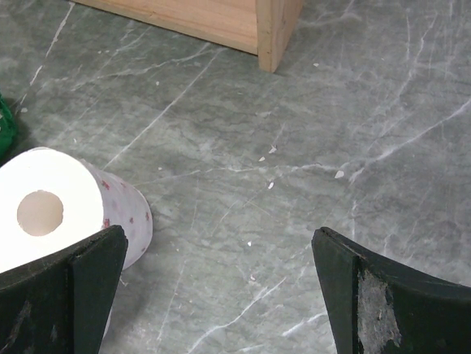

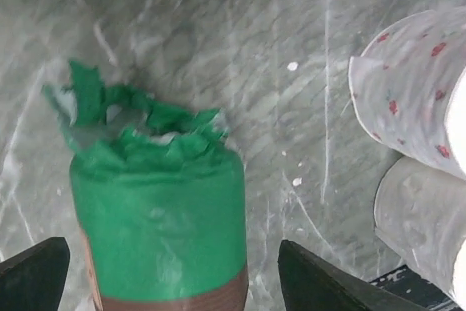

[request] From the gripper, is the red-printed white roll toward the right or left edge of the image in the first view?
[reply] left
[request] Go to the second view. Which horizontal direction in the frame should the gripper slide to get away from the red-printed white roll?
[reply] left
